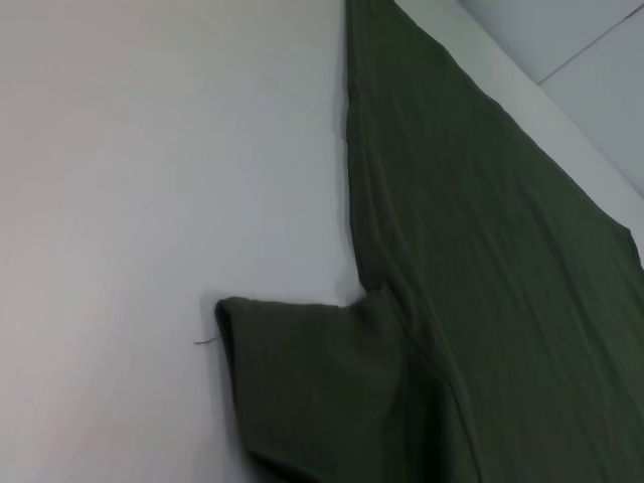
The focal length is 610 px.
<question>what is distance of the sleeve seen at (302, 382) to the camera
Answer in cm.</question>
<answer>Close to 23.0 cm.</answer>
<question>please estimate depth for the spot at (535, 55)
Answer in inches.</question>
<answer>36.0 in from the camera.</answer>
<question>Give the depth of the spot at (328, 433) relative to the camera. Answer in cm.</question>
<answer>Close to 22.5 cm.</answer>
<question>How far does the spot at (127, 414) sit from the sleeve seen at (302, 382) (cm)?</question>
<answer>I get 7.4 cm.</answer>
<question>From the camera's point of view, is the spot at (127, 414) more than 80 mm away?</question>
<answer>yes</answer>
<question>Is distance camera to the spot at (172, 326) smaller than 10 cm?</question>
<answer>no</answer>
